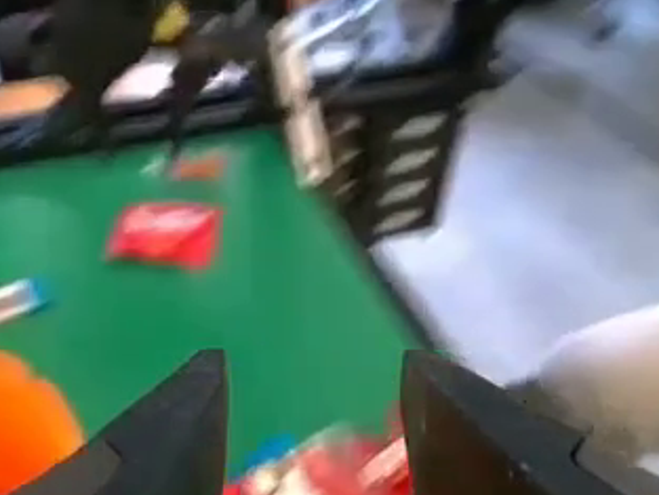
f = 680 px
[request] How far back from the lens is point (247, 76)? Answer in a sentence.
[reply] The camera is separated from point (247, 76) by 69.2 centimeters.
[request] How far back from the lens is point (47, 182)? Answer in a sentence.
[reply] The camera is separated from point (47, 182) by 60.2 centimeters.
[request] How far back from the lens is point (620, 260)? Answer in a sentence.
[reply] The camera is separated from point (620, 260) by 191.5 centimeters.
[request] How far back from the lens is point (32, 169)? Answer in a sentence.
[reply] The camera is separated from point (32, 169) by 61.4 centimeters.
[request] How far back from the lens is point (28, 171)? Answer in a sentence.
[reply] The camera is separated from point (28, 171) by 61.1 centimeters.
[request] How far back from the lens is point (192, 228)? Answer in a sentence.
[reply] The camera is separated from point (192, 228) by 56.1 centimeters.
